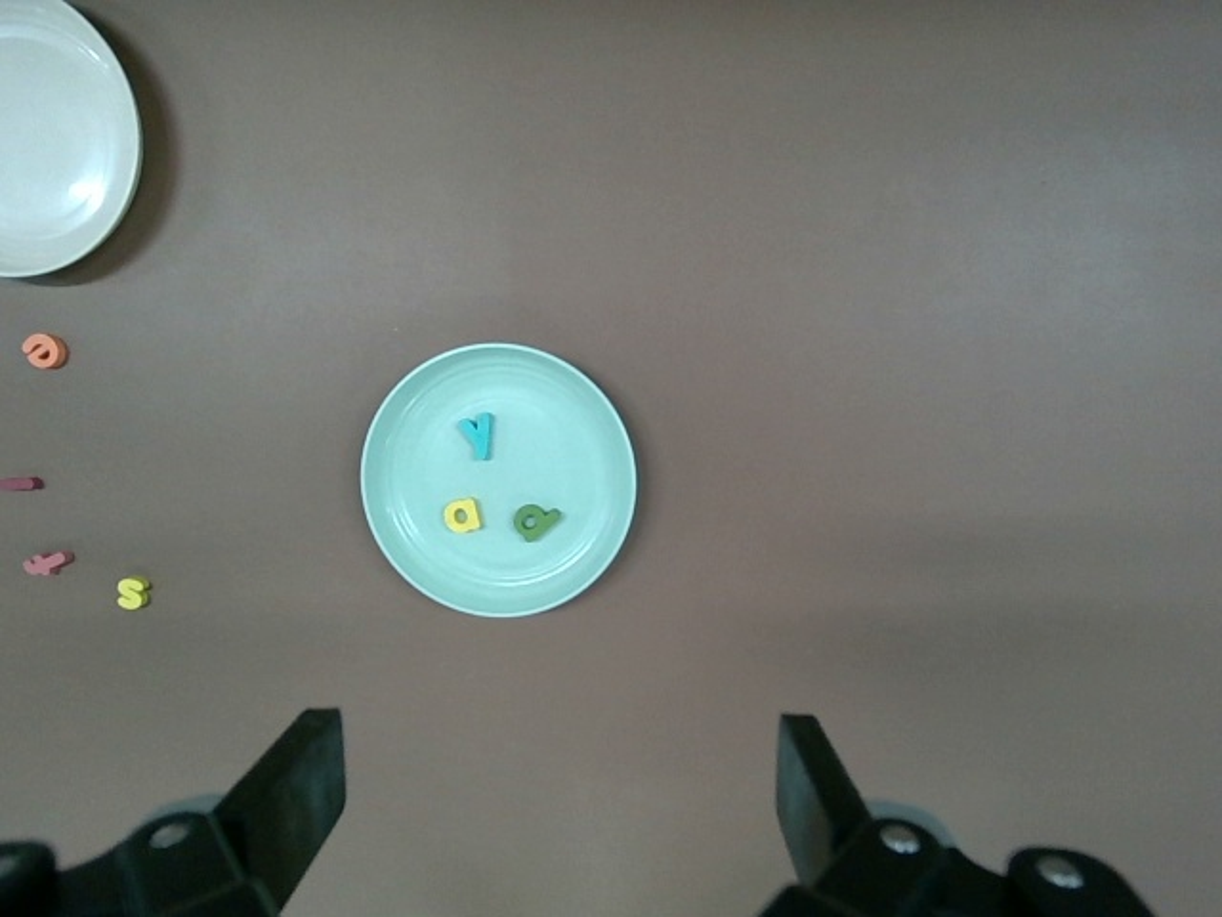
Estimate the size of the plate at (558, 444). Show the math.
Real size: about 19.7 cm
Edges: (361, 480), (634, 480)
Size in the image = 634 - 361 = 273 px
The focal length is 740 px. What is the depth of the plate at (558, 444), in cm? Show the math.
Depth = focal length * real size / size in the image = 740 * 19.7 / 273 = 53.4 cm
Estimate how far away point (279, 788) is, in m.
0.121
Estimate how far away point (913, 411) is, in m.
0.539
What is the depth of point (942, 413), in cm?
53.8
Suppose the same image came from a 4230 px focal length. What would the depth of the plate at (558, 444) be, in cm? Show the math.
Depth = focal length * real size / size in the image = 4230 * 19.7 / 273 = 305.2 cm
